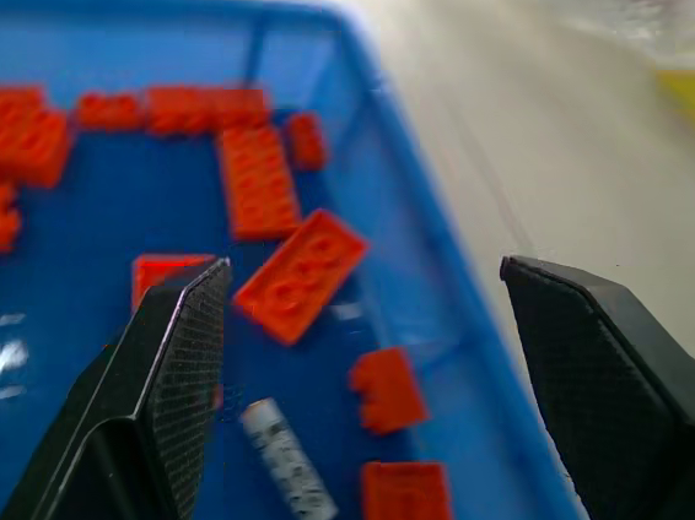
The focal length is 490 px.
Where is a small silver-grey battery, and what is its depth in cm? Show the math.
Position in the image: (295, 476)
Opposite edges: (270, 474), (304, 454)
Span in the image = √((304 - 270)² + (474 - 454)²) = 39 px
True span ≈ 1.4 cm
Depth = focal length · true span / span in the image = 490 · 1.4 / 39 = 17.6 cm
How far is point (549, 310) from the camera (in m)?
0.082
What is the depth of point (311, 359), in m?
0.198
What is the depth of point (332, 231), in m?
0.218
